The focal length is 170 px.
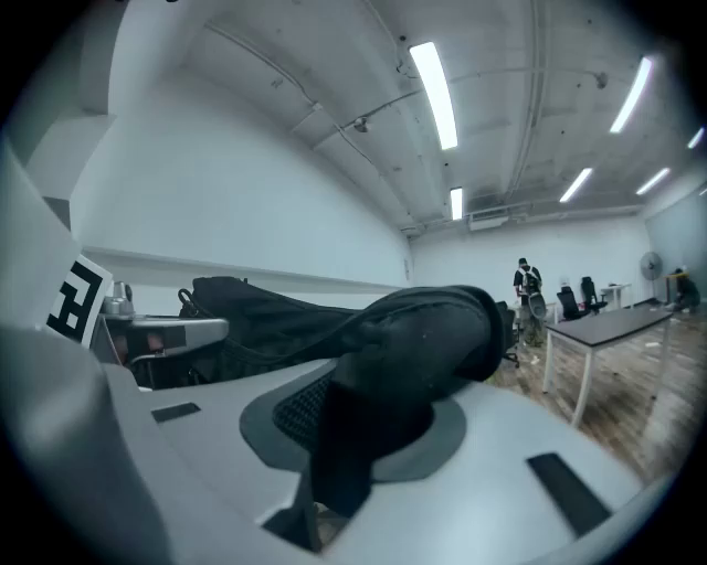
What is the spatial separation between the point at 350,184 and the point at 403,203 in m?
1.208

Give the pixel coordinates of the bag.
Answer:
(425, 330)

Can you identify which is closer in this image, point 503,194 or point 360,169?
point 360,169

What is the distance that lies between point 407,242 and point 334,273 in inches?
127.12

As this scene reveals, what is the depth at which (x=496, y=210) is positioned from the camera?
9.879ft

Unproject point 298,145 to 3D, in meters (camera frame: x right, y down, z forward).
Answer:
(-0.664, -1.552, 1.548)

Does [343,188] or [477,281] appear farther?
[477,281]

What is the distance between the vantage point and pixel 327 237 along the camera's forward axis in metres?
1.772

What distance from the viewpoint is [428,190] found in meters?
2.903

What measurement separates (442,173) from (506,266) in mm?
2811

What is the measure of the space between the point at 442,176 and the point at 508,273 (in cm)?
288.5

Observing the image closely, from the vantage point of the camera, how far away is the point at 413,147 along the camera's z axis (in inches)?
78.02

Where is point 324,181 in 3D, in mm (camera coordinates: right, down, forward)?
(-397, -1209, 1849)

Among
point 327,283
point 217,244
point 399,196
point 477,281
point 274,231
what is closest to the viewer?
point 217,244

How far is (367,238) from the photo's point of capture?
8.297 ft

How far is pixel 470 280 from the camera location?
12.318ft

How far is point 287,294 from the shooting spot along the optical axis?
1390mm

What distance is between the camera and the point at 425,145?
75.44 inches
